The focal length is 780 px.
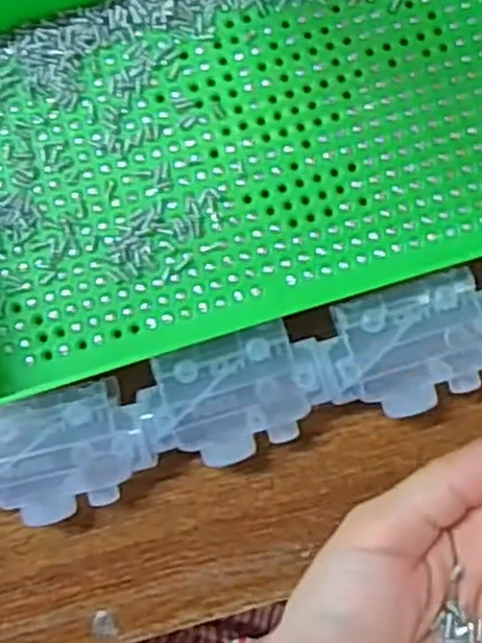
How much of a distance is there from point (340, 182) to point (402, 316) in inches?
2.28

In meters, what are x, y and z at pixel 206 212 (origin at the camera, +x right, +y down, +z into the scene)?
(-0.014, -0.042, 0.298)

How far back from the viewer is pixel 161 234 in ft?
0.977

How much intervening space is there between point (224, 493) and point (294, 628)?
60 millimetres

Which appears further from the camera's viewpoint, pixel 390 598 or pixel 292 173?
pixel 292 173

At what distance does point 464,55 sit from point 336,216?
82 mm

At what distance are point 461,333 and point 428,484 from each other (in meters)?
0.056

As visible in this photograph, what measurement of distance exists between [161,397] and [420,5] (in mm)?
183

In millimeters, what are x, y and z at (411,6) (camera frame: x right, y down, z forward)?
(68, -125, 301)

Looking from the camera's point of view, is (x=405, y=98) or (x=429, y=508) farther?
(x=405, y=98)

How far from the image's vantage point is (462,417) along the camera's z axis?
308 millimetres

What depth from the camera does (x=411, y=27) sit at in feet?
0.988

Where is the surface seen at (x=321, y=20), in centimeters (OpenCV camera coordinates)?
(3.2, -12.0, 30.1)

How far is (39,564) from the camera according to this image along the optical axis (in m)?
0.309

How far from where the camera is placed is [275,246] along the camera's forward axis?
299 mm

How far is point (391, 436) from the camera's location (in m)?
0.308

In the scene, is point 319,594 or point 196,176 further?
point 196,176

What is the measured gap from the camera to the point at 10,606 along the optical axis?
0.307m

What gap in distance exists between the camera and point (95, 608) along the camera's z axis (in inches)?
12.11

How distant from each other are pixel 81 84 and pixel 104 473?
0.151 metres

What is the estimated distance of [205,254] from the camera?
0.299 metres
